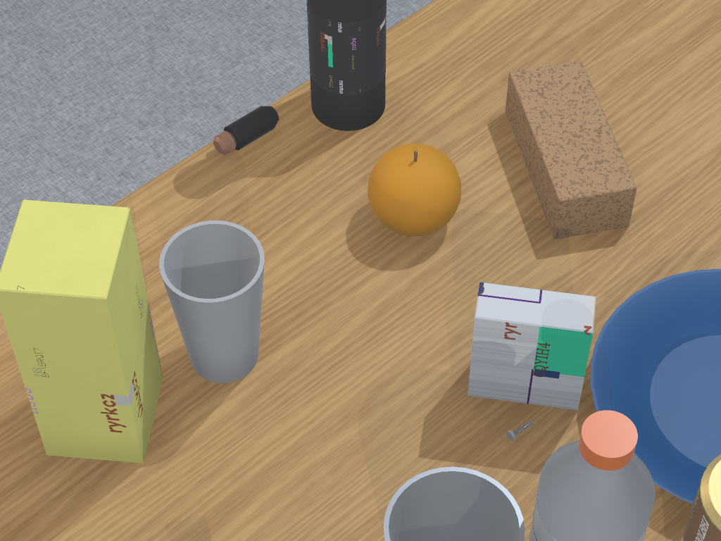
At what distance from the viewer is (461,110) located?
47.93 inches

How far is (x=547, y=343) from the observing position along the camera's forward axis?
3.227ft

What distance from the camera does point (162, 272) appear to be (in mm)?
980

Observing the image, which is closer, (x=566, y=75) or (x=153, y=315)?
(x=153, y=315)

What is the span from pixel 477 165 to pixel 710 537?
41.0cm

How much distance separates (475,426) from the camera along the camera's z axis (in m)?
1.031

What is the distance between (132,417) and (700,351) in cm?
40.0

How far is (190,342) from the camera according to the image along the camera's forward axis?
40.19 inches

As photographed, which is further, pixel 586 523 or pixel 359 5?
pixel 359 5

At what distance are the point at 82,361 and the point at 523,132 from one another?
0.417 meters

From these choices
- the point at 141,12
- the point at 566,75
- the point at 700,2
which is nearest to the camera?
the point at 566,75

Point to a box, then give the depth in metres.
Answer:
[82, 329], 0.897 metres

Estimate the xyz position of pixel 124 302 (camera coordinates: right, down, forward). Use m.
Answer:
(-0.144, 0.019, 0.918)

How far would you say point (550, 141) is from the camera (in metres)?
1.134

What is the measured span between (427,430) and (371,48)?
30.2 centimetres

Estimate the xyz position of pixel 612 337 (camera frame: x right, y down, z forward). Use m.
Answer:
(0.176, 0.046, 1.051)

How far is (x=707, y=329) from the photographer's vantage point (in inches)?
42.28

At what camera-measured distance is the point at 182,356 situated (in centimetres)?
106.9
